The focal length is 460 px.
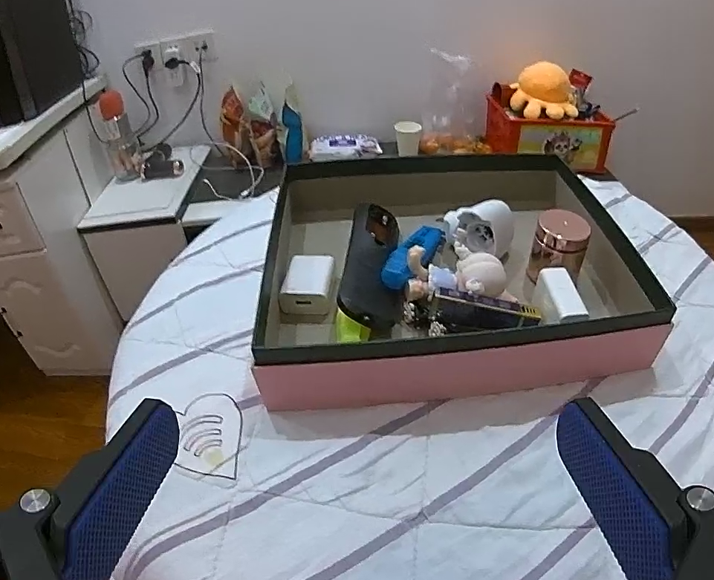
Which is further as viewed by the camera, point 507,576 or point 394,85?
point 394,85

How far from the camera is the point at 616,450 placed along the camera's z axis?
82mm

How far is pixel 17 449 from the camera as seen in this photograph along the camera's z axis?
1.01 m

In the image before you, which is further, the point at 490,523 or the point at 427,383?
the point at 427,383

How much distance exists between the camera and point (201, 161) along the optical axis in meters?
1.23

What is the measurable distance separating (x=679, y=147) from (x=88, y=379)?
7.142 ft

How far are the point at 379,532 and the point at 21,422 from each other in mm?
1379

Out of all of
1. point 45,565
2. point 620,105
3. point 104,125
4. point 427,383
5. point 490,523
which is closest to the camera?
point 45,565

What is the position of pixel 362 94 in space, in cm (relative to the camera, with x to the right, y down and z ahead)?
(1.4, -56.1, 123.6)

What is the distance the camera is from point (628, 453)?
0.263 feet

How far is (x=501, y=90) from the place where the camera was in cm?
114.5

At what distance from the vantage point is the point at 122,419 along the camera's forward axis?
11.33 inches

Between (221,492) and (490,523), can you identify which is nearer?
(490,523)

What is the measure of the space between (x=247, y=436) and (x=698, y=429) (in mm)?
308

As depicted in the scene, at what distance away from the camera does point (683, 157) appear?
1.36 meters

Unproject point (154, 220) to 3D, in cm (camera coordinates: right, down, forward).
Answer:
(-49.7, -16.5, 103.5)

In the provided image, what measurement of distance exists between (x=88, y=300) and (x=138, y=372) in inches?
37.53

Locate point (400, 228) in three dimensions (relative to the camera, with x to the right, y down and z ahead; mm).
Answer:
(41, -59, 434)

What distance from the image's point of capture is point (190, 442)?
27.2cm

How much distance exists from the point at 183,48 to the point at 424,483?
1284 mm

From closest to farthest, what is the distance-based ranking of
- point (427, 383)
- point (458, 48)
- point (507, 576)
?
point (507, 576) → point (427, 383) → point (458, 48)

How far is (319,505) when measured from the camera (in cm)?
24.0

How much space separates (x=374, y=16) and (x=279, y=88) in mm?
338
